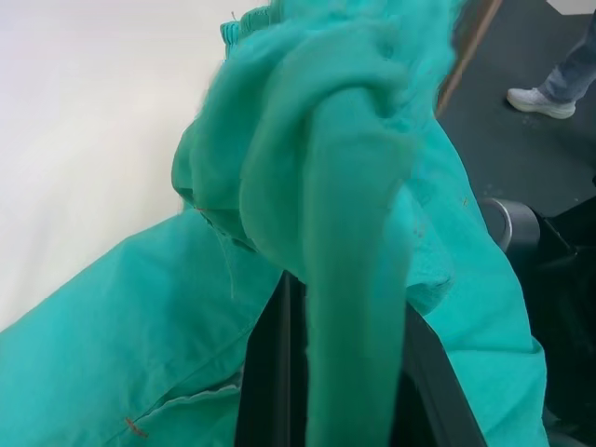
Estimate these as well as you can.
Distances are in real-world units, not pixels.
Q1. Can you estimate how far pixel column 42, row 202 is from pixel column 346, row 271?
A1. 22.0cm

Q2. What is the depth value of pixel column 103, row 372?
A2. 14.1cm

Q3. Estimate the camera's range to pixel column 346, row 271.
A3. 6.5cm

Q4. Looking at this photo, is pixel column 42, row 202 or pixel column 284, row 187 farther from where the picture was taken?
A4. pixel column 42, row 202

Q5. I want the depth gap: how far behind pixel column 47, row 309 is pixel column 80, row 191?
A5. 6.5cm

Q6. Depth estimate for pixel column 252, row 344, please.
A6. 6.9cm

